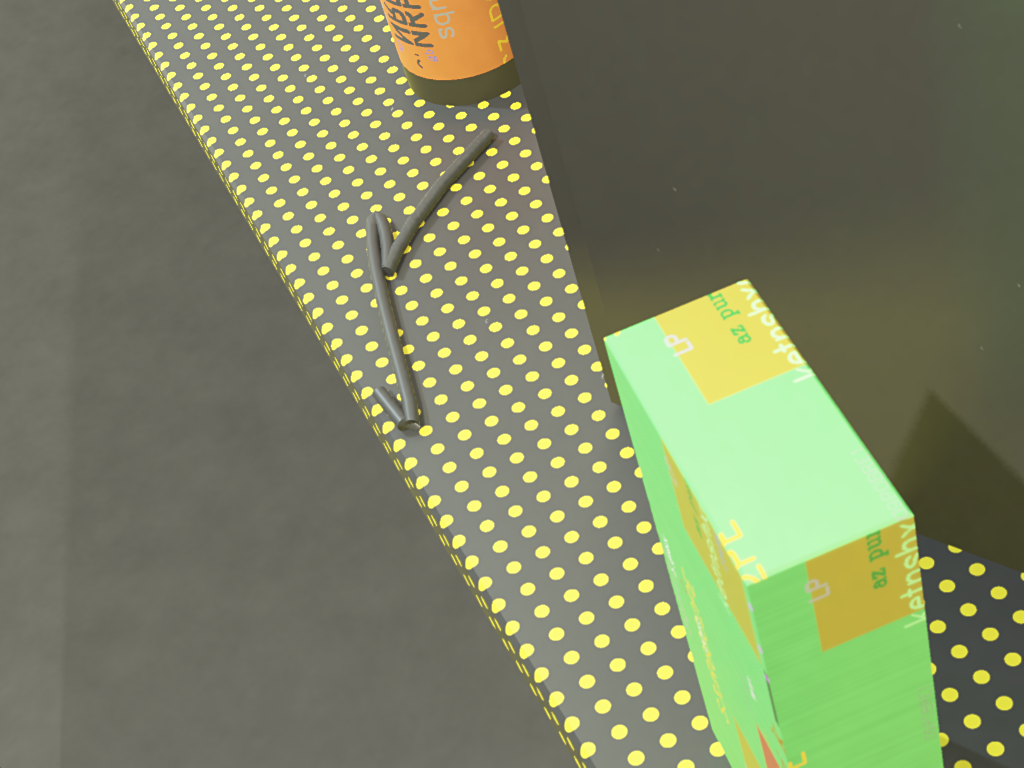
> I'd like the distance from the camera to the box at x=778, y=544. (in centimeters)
38.0
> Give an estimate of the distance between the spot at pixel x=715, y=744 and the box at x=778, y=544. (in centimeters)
19.2
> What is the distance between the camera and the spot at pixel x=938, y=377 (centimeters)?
53.0
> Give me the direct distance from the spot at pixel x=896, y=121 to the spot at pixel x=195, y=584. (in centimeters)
141.8
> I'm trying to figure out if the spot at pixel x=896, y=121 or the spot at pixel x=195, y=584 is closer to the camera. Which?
spot at pixel x=896, y=121
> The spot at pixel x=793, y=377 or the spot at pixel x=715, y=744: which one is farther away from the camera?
spot at pixel x=715, y=744
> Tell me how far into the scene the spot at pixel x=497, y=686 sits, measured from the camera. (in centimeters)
162.0
